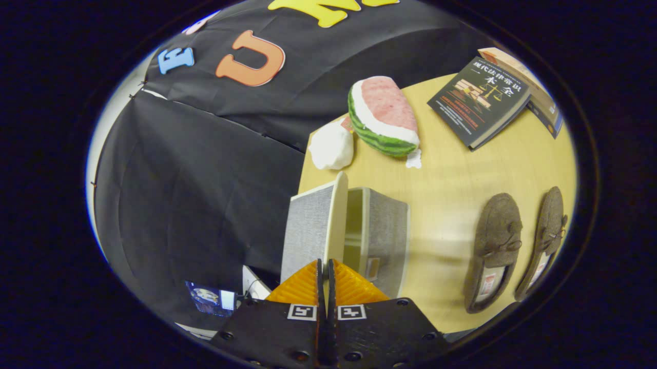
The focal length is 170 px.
Operator: Answer this for the image: the surface at x=258, y=272 closer to the camera than the grey fabric storage box at x=382, y=230?
Options: Yes | No
Robot: No
Operator: Answer this for the image: the light wooden desk at x=451, y=195 closer to the camera than the surface at x=278, y=161?
Options: No | Yes
Robot: Yes
Operator: Answer this for the image: the surface at x=373, y=145 closer to the camera than the plush watermelon slice at x=384, y=116?
Options: No | Yes
Robot: No
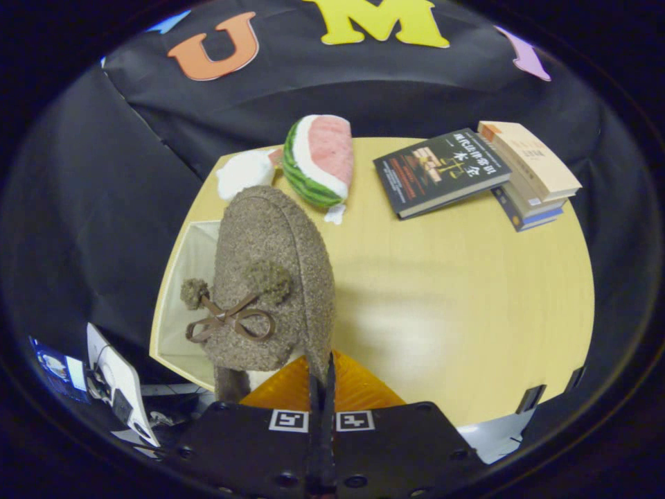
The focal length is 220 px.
Operator: Answer this for the image: the surface at x=438, y=166 closer to the camera than the open storage box at x=183, y=272?
Options: Yes | No
Robot: No
Operator: Answer this for the image: the watermelon-slice toy at x=318, y=161 closer to the camera than the pale wooden table at x=470, y=298?
Options: Yes | No
Robot: No
Operator: Answer this for the image: the surface at x=422, y=238 closer to the camera than the surface at x=308, y=208?
Options: No | Yes
Robot: Yes
